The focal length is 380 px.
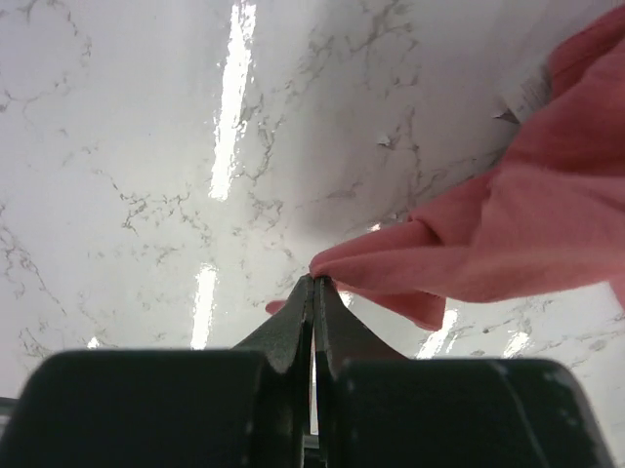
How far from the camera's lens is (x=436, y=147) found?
201 mm

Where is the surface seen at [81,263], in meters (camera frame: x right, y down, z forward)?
(-0.148, 0.018, 0.237)

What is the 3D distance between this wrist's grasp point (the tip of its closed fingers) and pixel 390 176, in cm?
8.9

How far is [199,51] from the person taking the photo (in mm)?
173

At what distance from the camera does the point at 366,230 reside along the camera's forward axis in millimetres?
228

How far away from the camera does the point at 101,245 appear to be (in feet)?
0.754

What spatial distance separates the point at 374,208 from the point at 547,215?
87 mm

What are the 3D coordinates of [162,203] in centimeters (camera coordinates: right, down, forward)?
(-8.8, -1.8, 21.5)

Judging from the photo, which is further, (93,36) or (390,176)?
(390,176)

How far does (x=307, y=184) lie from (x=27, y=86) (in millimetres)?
142

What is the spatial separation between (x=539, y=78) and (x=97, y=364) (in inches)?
8.45

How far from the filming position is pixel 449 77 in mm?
182

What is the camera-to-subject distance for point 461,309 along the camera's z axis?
26.6cm

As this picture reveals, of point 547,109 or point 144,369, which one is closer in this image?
point 144,369

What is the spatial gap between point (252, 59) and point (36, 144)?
12.1cm

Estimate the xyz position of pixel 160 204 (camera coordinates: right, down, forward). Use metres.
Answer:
(-0.089, -0.018, 0.216)

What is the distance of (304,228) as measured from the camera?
0.746 feet

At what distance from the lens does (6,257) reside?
0.233 meters

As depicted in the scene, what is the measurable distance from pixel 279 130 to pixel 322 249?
0.078 meters

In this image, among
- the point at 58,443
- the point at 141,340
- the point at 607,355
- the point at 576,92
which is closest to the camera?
the point at 58,443

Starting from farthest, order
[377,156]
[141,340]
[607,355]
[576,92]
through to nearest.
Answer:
[607,355] → [141,340] → [377,156] → [576,92]

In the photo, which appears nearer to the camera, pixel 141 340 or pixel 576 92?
pixel 576 92

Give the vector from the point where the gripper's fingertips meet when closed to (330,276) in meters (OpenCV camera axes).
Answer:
(0.006, -0.004, -0.008)

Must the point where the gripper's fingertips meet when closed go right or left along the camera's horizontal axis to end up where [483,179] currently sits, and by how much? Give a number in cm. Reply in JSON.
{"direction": "right", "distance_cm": 8.7}

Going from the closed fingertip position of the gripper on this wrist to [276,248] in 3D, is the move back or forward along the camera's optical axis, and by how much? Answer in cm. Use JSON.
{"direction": "forward", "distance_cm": 8.5}

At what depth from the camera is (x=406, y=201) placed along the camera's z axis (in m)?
0.218

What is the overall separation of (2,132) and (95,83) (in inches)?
2.29
